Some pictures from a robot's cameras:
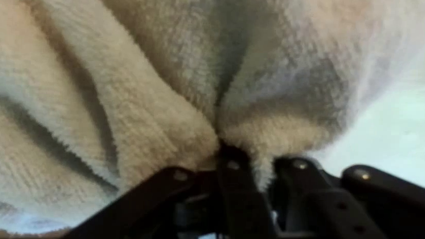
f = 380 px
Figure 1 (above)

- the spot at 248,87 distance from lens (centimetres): 11.9
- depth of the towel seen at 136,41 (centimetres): 11.8
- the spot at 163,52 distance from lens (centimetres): 11.7
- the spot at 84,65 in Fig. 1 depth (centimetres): 11.4
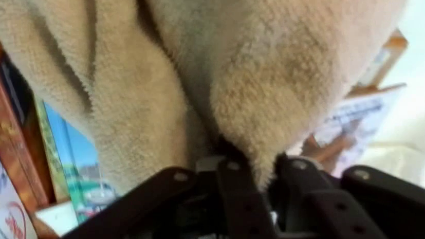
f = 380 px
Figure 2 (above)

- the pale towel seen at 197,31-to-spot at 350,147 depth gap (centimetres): 20.0
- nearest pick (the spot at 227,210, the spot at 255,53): spot at 227,210
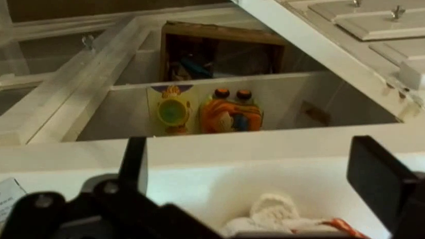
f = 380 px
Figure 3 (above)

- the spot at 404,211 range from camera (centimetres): 10.2
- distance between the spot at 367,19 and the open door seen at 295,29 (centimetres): 55.7
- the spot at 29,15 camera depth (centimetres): 139.5
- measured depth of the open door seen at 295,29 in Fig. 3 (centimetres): 41.9
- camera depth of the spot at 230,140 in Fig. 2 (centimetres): 13.8
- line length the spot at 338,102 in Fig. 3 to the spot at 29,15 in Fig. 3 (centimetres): 122.4
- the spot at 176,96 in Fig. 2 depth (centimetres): 15.7
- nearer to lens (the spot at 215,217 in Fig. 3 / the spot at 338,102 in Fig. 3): spot at 215,217 in Fig. 3
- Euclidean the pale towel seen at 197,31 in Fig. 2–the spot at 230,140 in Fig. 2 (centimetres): 4.5
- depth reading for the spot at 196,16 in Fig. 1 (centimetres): 11.4
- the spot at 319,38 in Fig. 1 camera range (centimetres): 10.8
